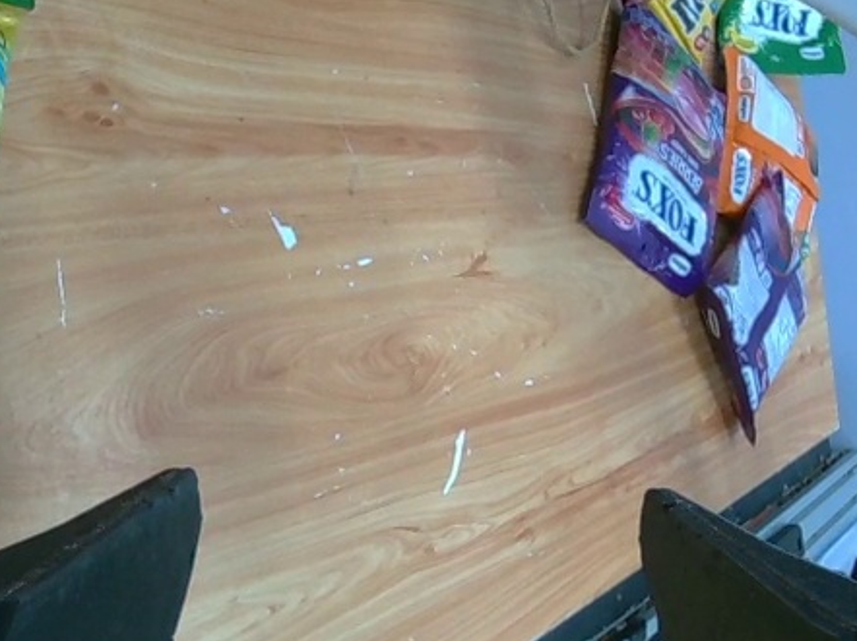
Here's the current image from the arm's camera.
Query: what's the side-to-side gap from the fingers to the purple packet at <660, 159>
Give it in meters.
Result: About 0.143 m to the right, I think.
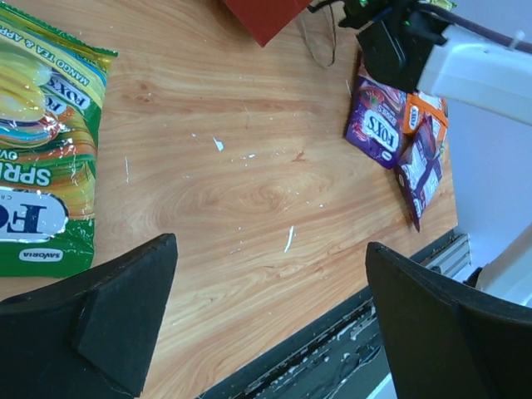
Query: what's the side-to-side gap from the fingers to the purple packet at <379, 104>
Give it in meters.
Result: About 0.154 m to the right, I think.
